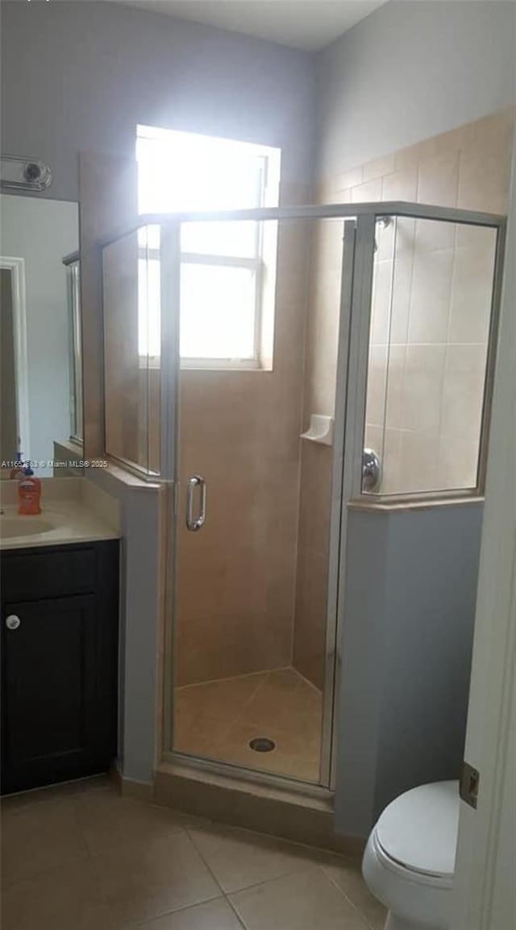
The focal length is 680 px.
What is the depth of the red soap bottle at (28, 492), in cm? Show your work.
Endpoints: (29, 468), (29, 516)
Actual size ≈ 17.9 cm
Apparent size = 516 − 468 = 48 px
Distance = focal length × actual size / apparent size = 680 × 17.9 / 48 = 253.6 cm
